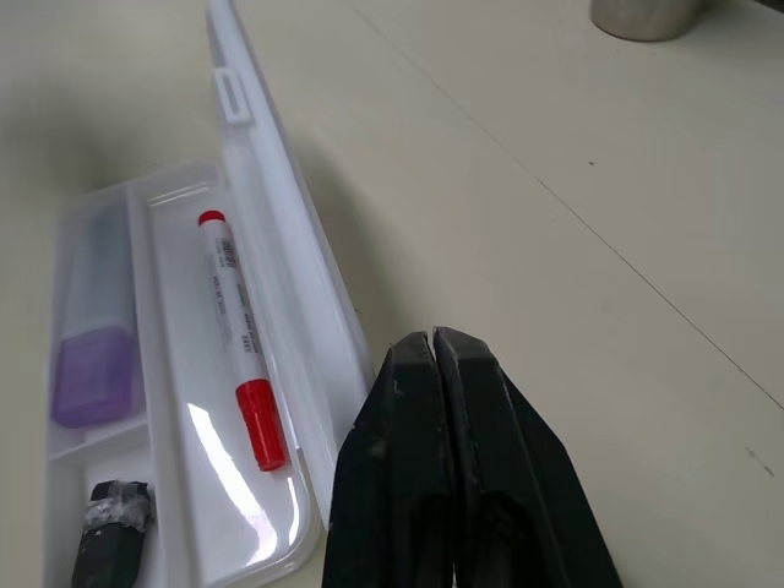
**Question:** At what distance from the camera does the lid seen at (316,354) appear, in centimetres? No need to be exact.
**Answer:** Roughly 10 cm from the viewpoint.

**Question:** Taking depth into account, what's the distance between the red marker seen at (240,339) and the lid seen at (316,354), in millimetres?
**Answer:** It's about 100 mm.

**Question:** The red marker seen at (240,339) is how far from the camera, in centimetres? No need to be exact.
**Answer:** Maybe 19 cm.

